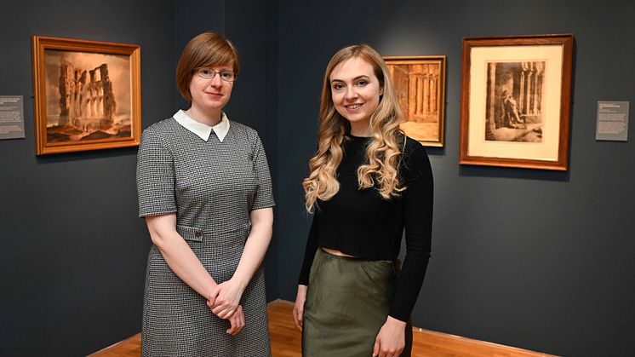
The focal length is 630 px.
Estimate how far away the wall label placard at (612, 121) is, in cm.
366.2
